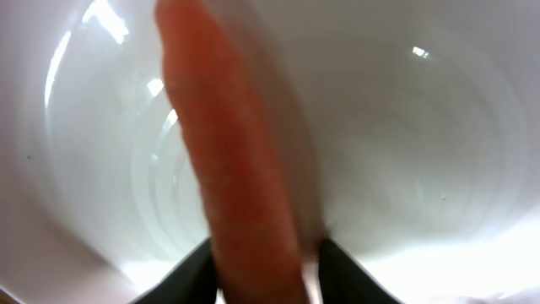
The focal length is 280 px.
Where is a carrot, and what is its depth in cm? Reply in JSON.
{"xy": [214, 98], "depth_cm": 6.6}
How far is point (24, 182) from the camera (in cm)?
7.8
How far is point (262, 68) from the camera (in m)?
0.07
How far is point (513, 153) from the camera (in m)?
0.07
